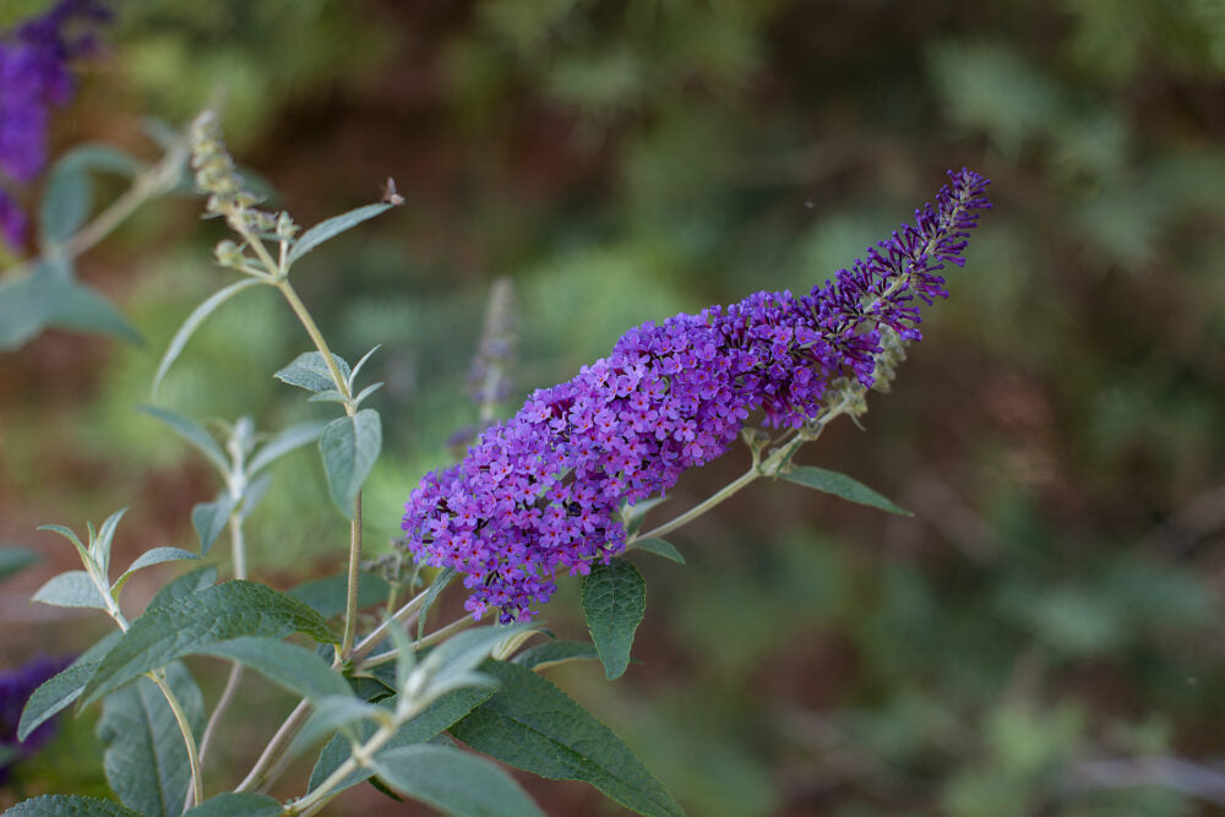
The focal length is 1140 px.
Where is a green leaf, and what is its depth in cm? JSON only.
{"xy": [203, 628], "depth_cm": 35.5}
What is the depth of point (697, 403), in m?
0.397
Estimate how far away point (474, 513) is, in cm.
38.6
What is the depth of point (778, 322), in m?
0.412
